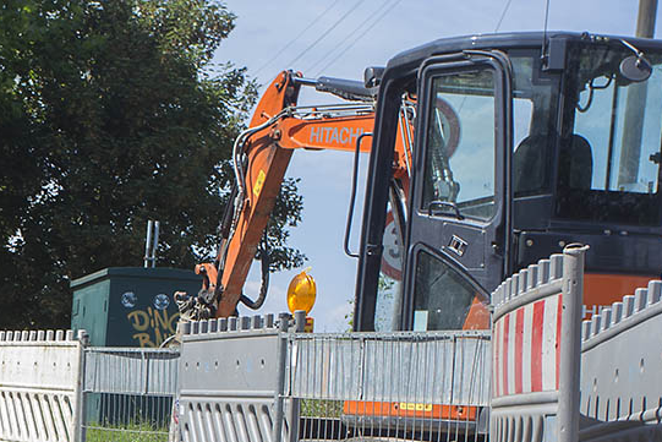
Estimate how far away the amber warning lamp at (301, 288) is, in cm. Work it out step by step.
Endpoints: (306, 269), (306, 314)
Physical size ≈ 34.4 cm
Apparent size = 314 − 269 = 45 px
Focal length ≈ 1270 px
Depth = focal length × physical size / apparent size = 1270 × 34.4 / 45 = 970.8 cm
